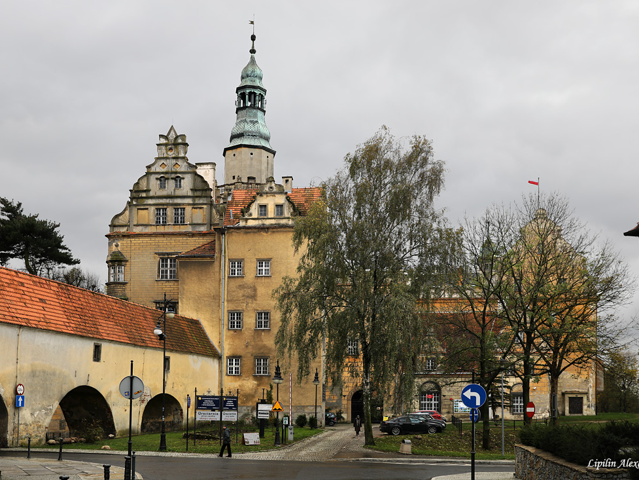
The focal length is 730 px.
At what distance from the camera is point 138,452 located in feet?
94.2

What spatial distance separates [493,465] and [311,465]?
24.9 ft

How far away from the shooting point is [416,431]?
40.8 meters

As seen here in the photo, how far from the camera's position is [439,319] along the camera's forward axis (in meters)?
36.3

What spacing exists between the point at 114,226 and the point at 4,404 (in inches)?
1026

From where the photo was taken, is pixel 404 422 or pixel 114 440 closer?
pixel 114 440

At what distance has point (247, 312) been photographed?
160 ft

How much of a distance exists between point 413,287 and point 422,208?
3719mm

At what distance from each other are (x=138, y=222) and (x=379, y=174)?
81.0ft

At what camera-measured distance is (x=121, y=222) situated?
53.3 m

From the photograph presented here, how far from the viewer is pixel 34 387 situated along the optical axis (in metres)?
30.1

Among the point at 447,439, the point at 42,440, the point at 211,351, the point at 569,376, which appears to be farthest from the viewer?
the point at 569,376

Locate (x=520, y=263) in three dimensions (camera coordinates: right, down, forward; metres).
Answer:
(9.74, 1.14, 35.53)

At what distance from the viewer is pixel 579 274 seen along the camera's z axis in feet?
118

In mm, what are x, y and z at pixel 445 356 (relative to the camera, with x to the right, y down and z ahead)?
(6241, 5756, 36172)

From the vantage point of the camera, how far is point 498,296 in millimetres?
35075

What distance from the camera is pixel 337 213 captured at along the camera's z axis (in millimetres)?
34544

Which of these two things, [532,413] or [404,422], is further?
[404,422]

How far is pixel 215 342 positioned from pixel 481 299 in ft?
62.7

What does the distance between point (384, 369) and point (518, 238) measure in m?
9.94

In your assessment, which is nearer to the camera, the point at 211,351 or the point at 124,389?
the point at 124,389

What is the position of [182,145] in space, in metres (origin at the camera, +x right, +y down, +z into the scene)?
(-10.05, -6.97, 53.54)

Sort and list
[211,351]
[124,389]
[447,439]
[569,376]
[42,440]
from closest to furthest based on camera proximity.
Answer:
[124,389], [42,440], [447,439], [211,351], [569,376]
